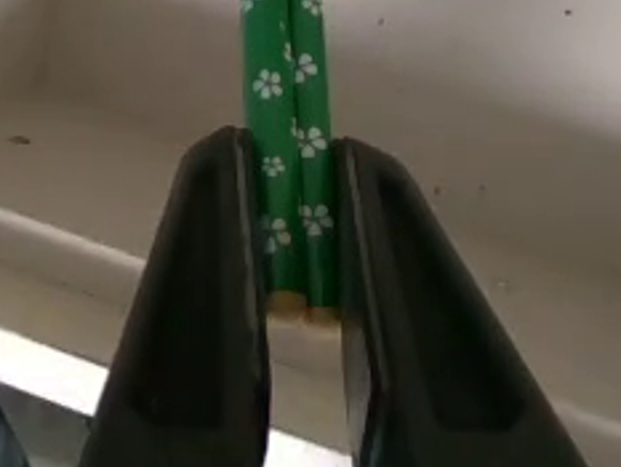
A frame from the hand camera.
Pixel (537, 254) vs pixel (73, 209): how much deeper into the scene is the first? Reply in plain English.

The depth of pixel (537, 254) exceeds that of pixel (73, 209) by 9.9 cm.

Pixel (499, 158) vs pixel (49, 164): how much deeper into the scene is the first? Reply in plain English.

The depth of pixel (499, 158) exceeds that of pixel (49, 164) by 6.4 cm.

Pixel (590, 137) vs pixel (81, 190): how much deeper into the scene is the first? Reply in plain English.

The depth of pixel (590, 137) exceeds that of pixel (81, 190) by 7.3 cm.

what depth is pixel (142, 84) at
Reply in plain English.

The z-distance from the camera to pixel (142, 84) is 38.5 cm.

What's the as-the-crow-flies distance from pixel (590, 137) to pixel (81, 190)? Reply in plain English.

The real-world distance between pixel (590, 137) and pixel (81, 190) is approximately 20.9 cm.

